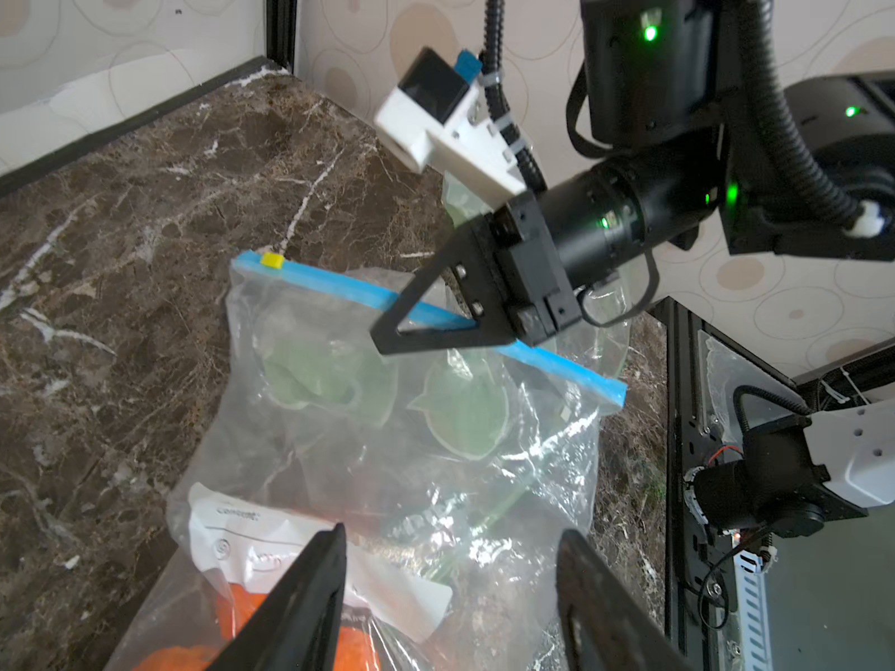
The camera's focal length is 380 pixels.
(1) How far forward is the blue zip strip @ 321,281, measured from the fingertips along where the gripper points? No need to be exact.
Solution: around 16 centimeters
(2) how far to strafe and how far to raise or lower to aim at the blue zip strip @ 321,281
No need to be exact.
Solution: 8 centimeters left, 1 centimeter up
